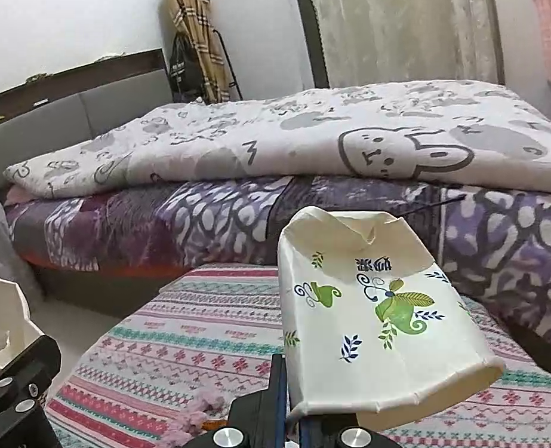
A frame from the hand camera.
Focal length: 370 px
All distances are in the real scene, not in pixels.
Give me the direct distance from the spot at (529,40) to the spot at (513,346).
227 centimeters
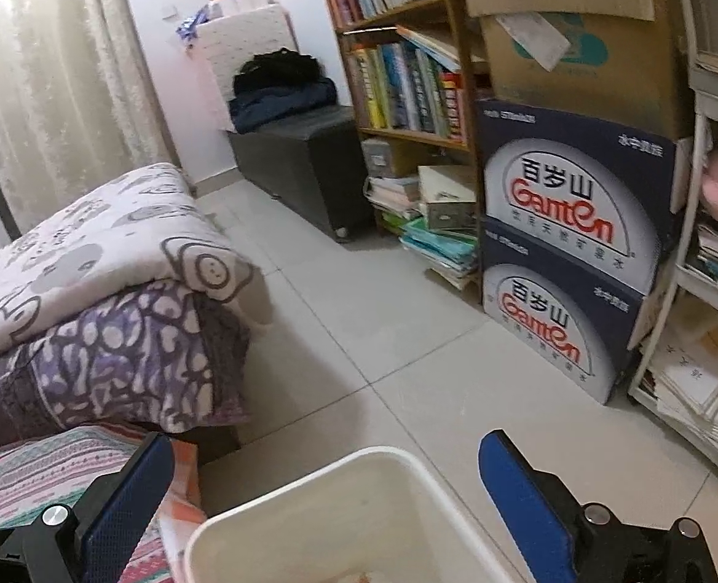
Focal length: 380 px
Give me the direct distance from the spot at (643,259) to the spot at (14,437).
97 centimeters
